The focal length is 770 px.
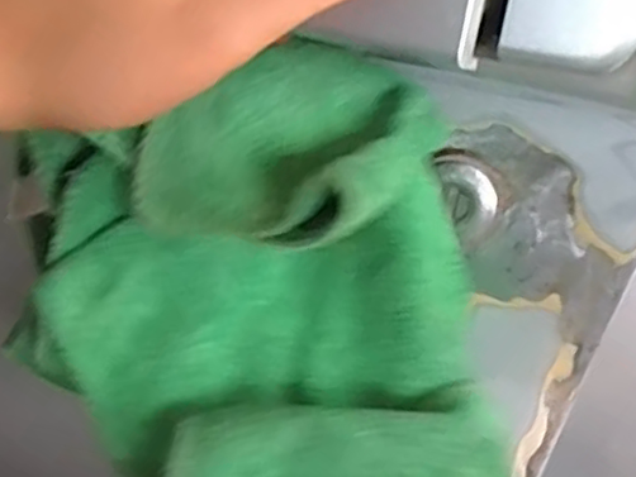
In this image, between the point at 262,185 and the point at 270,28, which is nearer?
the point at 270,28

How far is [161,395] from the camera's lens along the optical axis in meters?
0.24

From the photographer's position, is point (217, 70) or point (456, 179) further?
point (456, 179)

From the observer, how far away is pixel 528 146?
0.25m

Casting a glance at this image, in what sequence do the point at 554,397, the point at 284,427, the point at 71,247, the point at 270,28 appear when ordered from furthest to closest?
the point at 554,397 → the point at 71,247 → the point at 284,427 → the point at 270,28

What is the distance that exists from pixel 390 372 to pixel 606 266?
3.05 inches

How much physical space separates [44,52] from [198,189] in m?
0.06

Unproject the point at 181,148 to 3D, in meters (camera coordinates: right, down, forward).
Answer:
(-0.040, -0.026, 0.223)

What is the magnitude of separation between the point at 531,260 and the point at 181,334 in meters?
0.12

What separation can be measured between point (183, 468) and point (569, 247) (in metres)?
0.14

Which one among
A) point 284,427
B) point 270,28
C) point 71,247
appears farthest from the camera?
point 71,247

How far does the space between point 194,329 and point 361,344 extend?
0.172 feet

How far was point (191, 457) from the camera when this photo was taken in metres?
0.21

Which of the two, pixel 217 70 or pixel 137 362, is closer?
pixel 217 70

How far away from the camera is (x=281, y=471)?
21.7 centimetres

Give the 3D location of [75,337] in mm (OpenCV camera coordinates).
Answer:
(-78, 32, 241)

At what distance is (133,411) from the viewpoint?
23.8 centimetres

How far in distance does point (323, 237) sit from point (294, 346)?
0.05 m

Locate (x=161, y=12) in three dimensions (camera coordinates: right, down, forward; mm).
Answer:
(-36, -51, 177)

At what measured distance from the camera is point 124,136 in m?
0.23

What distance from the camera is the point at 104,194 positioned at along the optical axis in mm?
238

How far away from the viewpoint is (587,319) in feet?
0.85

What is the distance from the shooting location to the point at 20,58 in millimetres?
180
